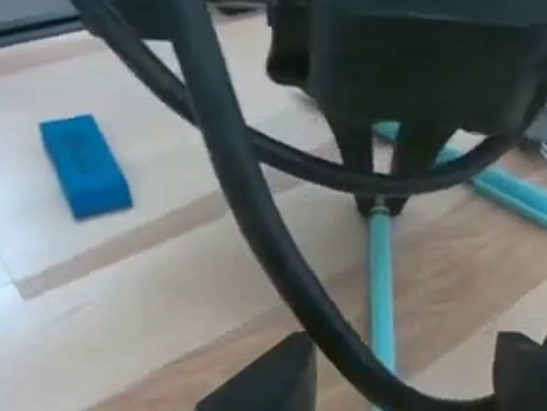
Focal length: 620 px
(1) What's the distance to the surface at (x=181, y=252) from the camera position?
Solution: It's roughly 18.5cm from the lens.
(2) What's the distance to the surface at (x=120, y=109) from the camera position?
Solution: It's roughly 23.5cm from the lens.
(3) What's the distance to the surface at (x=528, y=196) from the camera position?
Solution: It's roughly 21.4cm from the lens.
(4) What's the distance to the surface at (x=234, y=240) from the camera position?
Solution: It's roughly 19.0cm from the lens.
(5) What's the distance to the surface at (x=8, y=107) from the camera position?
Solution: It's roughly 23.0cm from the lens.
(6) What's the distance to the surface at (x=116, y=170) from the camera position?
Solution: It's roughly 19.9cm from the lens.
